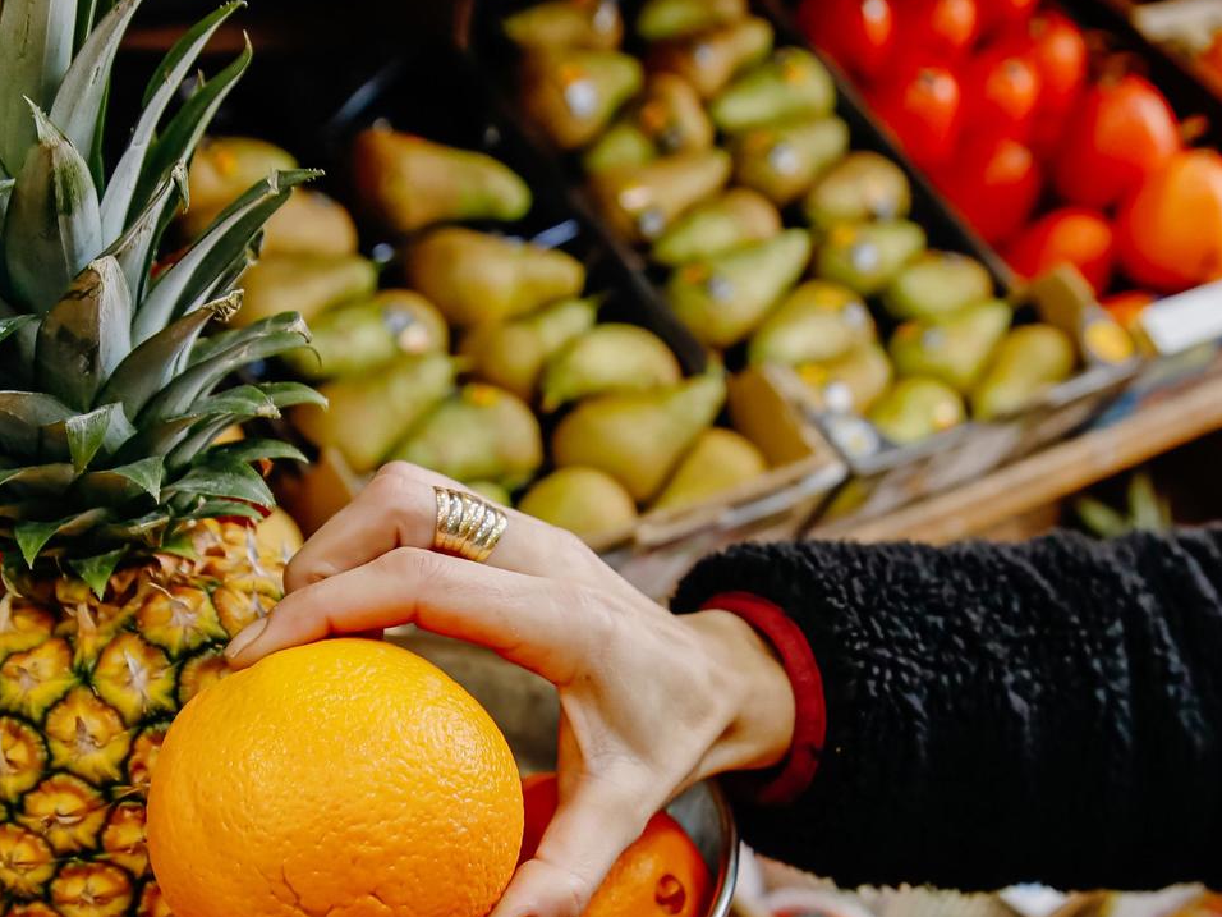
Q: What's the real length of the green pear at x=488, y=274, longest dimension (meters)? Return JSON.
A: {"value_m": 0.101}
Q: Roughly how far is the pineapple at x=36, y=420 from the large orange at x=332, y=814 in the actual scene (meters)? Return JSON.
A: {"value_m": 0.142}
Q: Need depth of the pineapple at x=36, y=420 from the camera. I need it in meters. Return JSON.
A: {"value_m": 0.502}
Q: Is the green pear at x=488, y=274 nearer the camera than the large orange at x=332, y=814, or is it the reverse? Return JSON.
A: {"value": "large orange"}
